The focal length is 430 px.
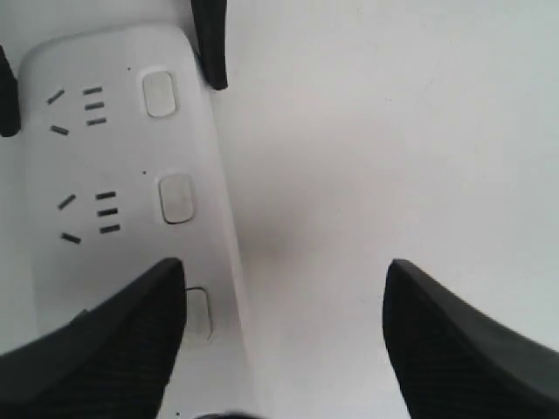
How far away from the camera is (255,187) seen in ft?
0.596

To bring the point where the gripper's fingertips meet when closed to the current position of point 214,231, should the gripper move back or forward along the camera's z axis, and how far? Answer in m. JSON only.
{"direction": "forward", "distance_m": 0.036}

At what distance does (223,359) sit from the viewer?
147 millimetres

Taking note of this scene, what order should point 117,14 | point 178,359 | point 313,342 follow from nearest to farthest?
1. point 178,359
2. point 313,342
3. point 117,14

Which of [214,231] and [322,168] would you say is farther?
[322,168]

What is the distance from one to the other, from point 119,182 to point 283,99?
0.077 m

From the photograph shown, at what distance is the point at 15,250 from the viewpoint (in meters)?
0.171

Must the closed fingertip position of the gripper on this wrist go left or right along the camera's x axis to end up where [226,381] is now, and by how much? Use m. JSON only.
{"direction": "left", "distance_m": 0.019}

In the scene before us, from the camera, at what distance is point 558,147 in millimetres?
181

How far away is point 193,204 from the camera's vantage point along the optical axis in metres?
0.157

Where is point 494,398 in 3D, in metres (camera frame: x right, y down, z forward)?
(0.032, 0.030, 0.063)

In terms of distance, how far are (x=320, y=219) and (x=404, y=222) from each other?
3.4 centimetres

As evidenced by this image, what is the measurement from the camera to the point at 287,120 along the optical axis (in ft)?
0.613

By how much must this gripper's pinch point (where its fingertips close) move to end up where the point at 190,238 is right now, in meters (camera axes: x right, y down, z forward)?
(-0.033, -0.017, 0.034)

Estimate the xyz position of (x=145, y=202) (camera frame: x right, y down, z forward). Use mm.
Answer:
(-48, 4, 156)

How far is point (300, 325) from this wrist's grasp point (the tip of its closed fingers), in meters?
0.055

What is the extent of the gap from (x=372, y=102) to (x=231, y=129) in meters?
0.063

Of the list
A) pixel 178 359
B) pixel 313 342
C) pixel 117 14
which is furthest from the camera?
pixel 117 14

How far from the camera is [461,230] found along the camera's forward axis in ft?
0.577

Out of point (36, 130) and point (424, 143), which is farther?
point (424, 143)

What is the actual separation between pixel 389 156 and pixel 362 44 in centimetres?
5.3

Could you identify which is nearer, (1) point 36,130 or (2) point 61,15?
(1) point 36,130

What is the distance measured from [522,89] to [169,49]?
0.148 m

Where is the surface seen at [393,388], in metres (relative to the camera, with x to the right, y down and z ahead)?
(0.044, 0.075, 0.166)

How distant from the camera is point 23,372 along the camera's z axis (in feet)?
0.201

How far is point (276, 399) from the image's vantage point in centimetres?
16.7

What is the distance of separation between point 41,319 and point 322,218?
0.359 ft
